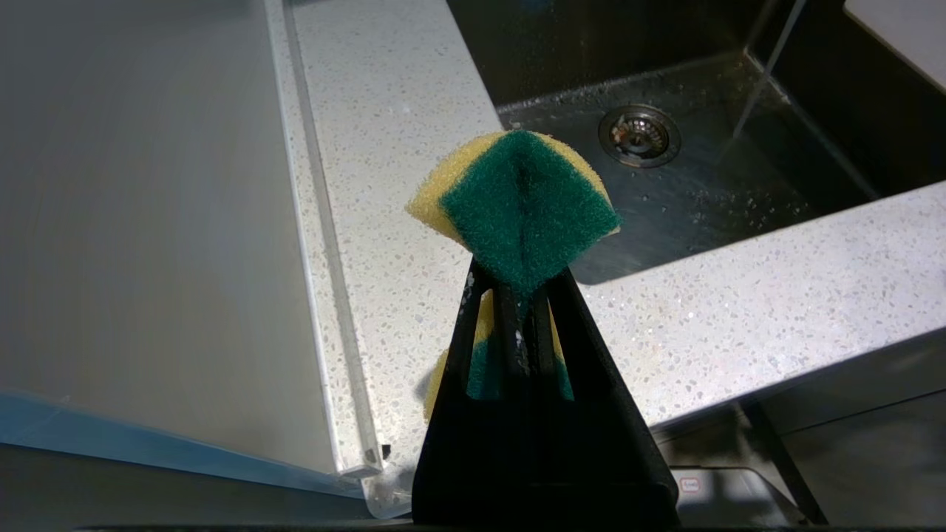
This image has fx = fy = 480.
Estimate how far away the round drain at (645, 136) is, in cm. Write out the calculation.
Actual size ≈ 11.8 cm
Opposite edges: (599, 136), (679, 136)
Size in the image = 679 − 599 = 80 px
Distance from the camera = focal length × actual size ÷ size in the image = 480 × 11.8 ÷ 80 = 70.8 cm
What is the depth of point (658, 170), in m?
0.678
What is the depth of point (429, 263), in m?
0.359
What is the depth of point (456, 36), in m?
0.477
